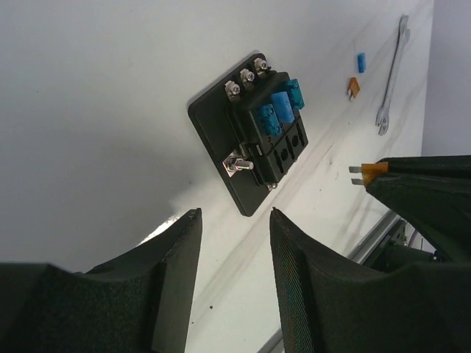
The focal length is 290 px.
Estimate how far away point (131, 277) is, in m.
0.062
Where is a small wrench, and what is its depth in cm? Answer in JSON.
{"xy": [405, 32], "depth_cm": 38.9}
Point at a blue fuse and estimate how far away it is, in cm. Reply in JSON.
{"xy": [280, 99], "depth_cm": 16.9}
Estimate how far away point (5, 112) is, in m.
0.096
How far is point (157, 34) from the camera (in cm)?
13.2
